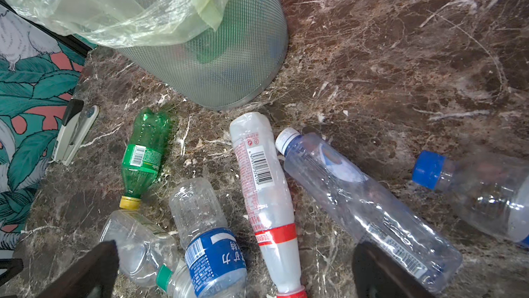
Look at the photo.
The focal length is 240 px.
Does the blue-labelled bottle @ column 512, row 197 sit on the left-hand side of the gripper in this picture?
No
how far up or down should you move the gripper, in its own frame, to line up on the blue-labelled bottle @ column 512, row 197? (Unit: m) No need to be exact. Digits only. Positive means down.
0.03
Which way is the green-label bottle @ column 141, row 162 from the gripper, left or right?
left
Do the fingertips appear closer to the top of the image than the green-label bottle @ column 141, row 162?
No
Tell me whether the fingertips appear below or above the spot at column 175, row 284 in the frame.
Above
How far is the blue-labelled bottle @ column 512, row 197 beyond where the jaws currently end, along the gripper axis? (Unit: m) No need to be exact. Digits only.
0.06
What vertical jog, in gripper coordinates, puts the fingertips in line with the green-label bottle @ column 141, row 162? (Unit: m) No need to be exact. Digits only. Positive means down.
0.14
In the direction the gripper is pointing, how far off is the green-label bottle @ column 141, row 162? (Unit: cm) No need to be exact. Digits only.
25
